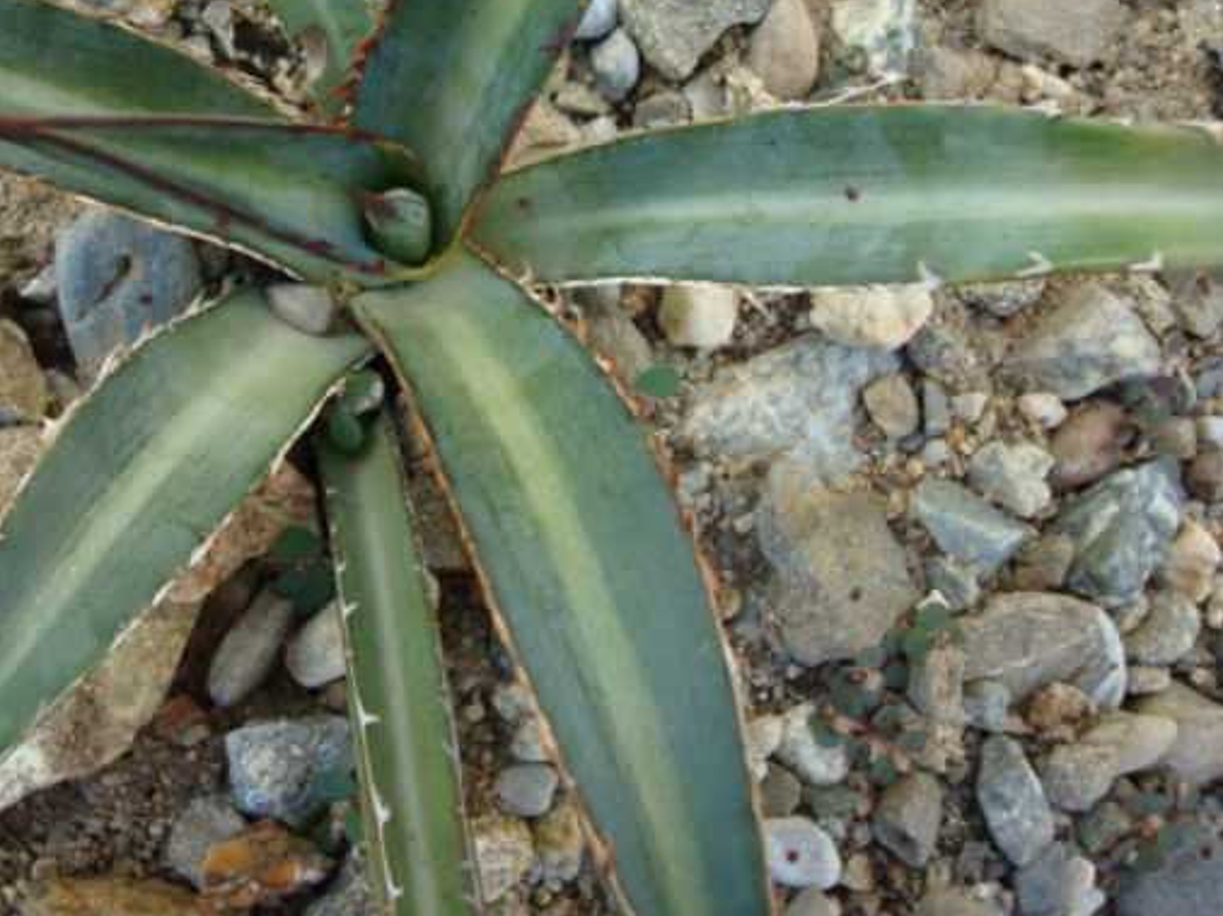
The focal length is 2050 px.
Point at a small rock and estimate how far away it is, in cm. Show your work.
Pixel: (786, 404)
Edge pixels: (682, 433), (895, 366)
Apparent span = √((895 - 682)² + (433 - 366)²) = 223 px
Actual span ≈ 6.6 cm
Depth = focal length · actual span / apparent span = 2050 · 6.6 / 223 = 60.7 cm
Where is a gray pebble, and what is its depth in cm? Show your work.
Pixel: (827, 566)
Edge pixels: (786, 462), (861, 648)
Apparent span = √((861 - 786)² + (648 - 462)²) = 201 px
Actual span ≈ 5.7 cm
Depth = focal length · actual span / apparent span = 2050 · 5.7 / 201 = 58.1 cm
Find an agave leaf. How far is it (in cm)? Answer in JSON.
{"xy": [586, 586], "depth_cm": 48.7}
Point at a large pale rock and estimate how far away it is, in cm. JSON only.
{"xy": [85, 704], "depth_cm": 54.8}
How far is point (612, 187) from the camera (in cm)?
54.9
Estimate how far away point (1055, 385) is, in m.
0.619
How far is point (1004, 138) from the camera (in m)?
0.526
